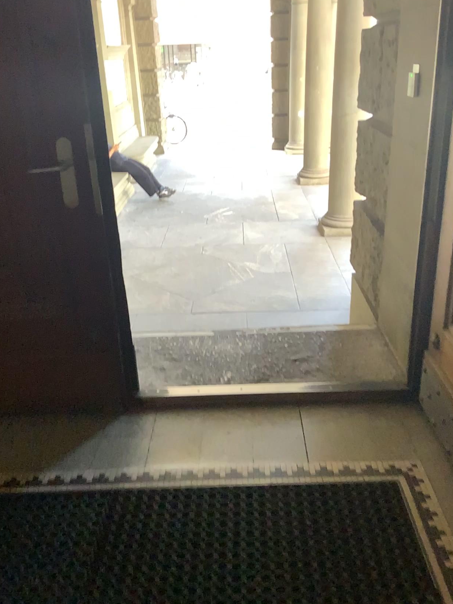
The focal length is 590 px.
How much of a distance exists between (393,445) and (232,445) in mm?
610

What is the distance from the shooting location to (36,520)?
198 cm

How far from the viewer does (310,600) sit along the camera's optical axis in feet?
5.33

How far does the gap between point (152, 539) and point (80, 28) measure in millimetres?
1646

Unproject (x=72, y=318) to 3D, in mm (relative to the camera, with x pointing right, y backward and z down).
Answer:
(-593, -2273, 64)

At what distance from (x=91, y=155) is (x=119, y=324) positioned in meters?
0.66

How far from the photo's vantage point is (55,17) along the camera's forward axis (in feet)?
6.10

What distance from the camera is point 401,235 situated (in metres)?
2.75

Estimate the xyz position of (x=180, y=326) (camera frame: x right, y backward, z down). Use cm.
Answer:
(-39, -499, 21)

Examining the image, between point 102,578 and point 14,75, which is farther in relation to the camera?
point 14,75

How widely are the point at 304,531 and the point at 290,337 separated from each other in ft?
4.33

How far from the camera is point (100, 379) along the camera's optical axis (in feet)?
7.83

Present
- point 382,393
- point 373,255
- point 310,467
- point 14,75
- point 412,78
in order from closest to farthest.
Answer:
point 14,75, point 310,467, point 412,78, point 382,393, point 373,255

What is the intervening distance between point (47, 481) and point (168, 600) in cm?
72

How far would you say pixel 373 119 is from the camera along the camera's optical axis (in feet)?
10.6

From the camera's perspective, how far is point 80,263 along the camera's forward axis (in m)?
2.18

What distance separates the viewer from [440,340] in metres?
2.10

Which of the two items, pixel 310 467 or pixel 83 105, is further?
pixel 310 467

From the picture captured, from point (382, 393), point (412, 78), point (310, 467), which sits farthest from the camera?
point (382, 393)

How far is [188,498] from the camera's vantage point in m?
2.03

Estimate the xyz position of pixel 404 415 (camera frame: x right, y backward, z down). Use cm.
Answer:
(73, -240, 47)

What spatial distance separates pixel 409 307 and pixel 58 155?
4.94 feet

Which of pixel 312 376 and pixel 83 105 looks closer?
pixel 83 105
